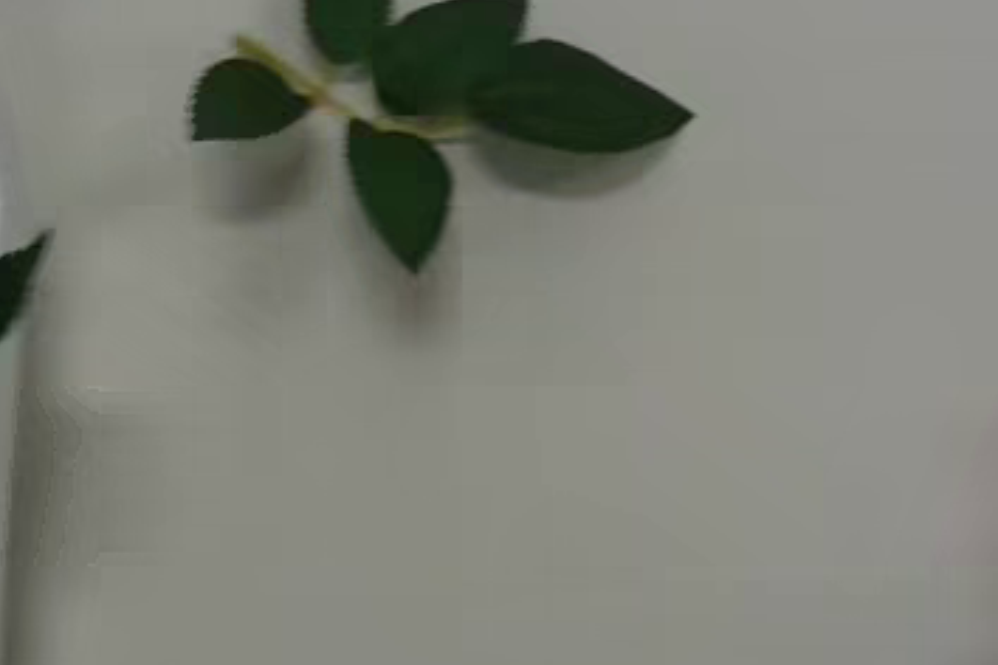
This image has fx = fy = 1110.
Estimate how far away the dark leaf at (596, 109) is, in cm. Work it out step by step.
True size ≈ 5.8 cm
Edge pixels: (498, 77), (669, 134)
Apparent size = √((669 - 498)² + (134 - 77)²) = 180 px
Depth = focal length × true size / apparent size = 1110 × 5.8 / 180 = 35.8 cm
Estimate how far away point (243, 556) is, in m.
0.301
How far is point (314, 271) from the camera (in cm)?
32.0
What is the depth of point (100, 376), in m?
0.303
